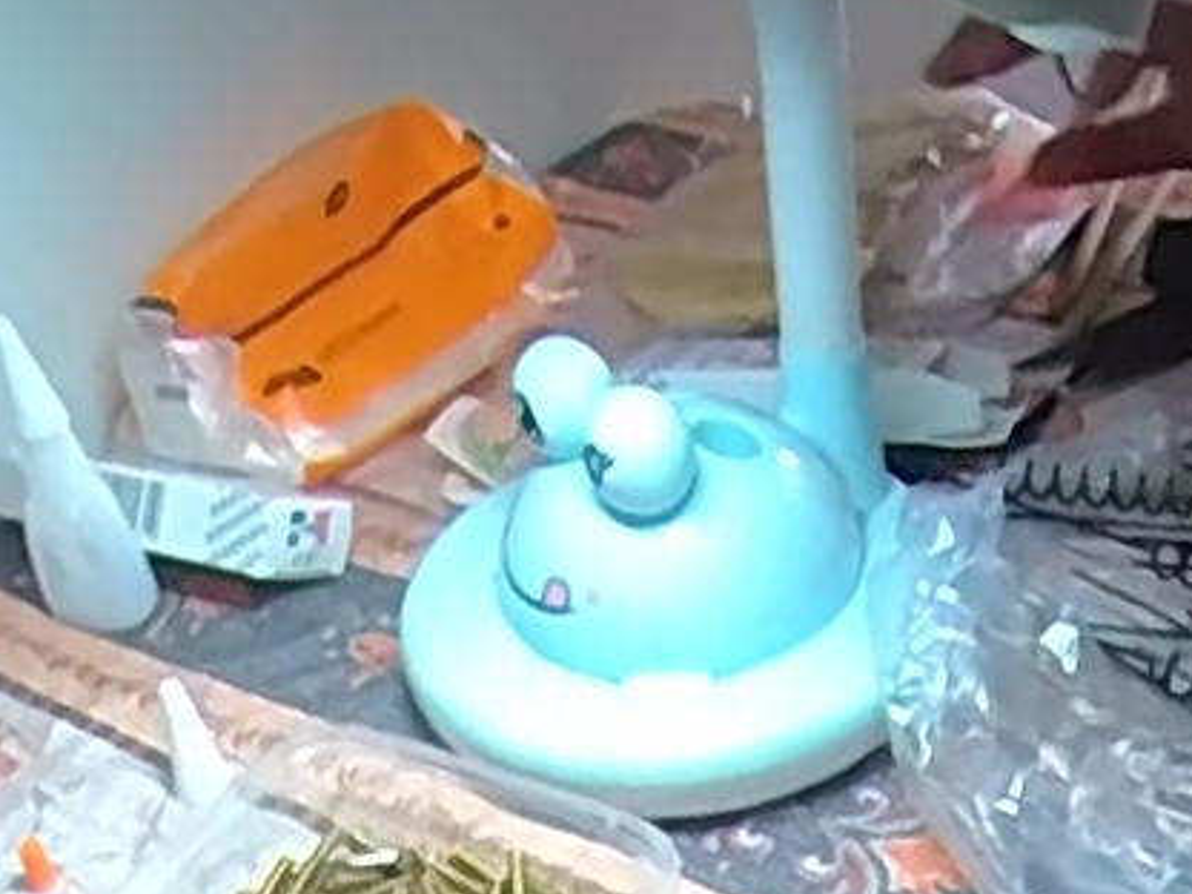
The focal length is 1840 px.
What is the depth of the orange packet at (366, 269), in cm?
62.5
